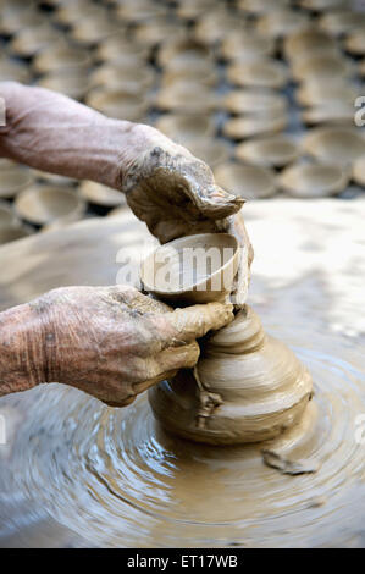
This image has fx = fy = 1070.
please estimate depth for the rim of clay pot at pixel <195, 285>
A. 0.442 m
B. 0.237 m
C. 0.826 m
C. 0.826 m
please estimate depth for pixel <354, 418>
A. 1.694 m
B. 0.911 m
B. 0.911 m
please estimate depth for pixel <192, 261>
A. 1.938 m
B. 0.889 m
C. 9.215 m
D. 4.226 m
B. 0.889 m
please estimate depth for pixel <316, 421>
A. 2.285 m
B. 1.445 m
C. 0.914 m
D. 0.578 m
C. 0.914 m
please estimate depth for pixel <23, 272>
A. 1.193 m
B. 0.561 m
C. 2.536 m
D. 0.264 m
A. 1.193 m
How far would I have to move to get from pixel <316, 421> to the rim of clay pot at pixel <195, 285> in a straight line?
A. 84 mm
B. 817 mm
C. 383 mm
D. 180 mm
D. 180 mm
